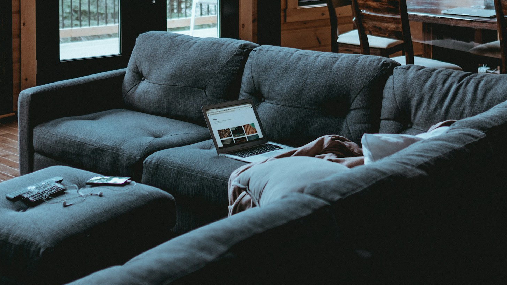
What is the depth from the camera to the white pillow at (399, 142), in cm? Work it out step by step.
Opposite edges: (363, 160), (448, 126)
True size across the line of sight: about 28.5 cm
Apparent size = sqrt((448 - 363)^2 + (160 - 126)^2) = 92 px
Focal length: about 740 px
Depth = focal length * true size / apparent size = 740 * 28.5 / 92 = 229.2 cm
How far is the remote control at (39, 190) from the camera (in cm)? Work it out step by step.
Opposite edges: (7, 198), (62, 178)
True size across the line of sight: about 21.7 cm
Apparent size = sqrt((62 - 7)^2 + (198 - 178)^2) = 59 px
Depth = focal length * true size / apparent size = 740 * 21.7 / 59 = 272.2 cm
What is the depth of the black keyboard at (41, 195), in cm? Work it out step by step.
Opposite edges: (22, 201), (61, 184)
True size across the line of sight: about 15.3 cm
Apparent size = sqrt((61 - 22)^2 + (201 - 184)^2) = 43 px
Depth = focal length * true size / apparent size = 740 * 15.3 / 43 = 263.3 cm
